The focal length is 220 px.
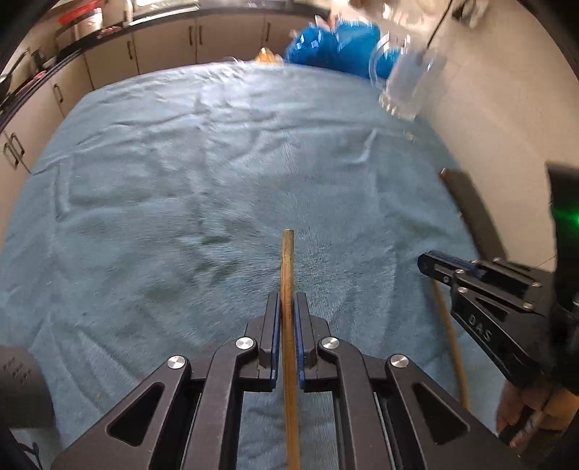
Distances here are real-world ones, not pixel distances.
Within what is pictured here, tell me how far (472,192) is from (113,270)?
1.468ft

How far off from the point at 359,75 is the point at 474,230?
0.502 meters

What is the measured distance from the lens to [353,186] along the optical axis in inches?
8.21

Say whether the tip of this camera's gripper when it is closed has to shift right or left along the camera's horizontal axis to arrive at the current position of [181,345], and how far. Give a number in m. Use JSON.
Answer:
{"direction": "left", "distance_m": 0.069}

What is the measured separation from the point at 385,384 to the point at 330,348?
23mm

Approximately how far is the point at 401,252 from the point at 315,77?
0.347 m

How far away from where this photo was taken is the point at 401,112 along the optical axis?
316mm

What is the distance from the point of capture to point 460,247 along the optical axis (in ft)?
0.679

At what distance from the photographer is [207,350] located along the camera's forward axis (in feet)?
0.408

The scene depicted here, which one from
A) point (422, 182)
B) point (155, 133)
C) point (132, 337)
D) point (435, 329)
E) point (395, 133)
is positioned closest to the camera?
point (132, 337)

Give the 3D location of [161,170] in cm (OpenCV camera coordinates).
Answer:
(-11.9, -6.8, 17.8)

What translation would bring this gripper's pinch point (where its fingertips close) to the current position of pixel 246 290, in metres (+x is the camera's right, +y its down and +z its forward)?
(-0.028, -0.002, 0.017)

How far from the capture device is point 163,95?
23.7 centimetres

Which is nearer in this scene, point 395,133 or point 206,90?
point 206,90

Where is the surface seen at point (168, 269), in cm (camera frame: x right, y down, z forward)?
(-8.5, 2.0, 14.2)

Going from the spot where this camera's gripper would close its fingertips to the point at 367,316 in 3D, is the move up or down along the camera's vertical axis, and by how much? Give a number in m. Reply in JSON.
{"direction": "down", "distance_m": 0.022}

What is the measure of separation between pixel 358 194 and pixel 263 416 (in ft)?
0.666

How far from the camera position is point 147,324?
0.400 ft

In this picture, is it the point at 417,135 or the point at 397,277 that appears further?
the point at 417,135

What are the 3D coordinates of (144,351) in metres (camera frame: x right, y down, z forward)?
(-0.096, 0.074, 0.113)

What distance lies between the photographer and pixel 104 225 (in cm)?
14.3

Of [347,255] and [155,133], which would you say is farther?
[155,133]

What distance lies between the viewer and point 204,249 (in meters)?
0.154

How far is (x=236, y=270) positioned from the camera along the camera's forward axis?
152 mm

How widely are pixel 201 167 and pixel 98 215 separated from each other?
0.109 meters

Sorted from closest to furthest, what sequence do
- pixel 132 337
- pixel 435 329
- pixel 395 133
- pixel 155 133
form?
1. pixel 132 337
2. pixel 435 329
3. pixel 155 133
4. pixel 395 133

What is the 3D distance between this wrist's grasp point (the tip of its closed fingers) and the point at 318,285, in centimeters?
3.6
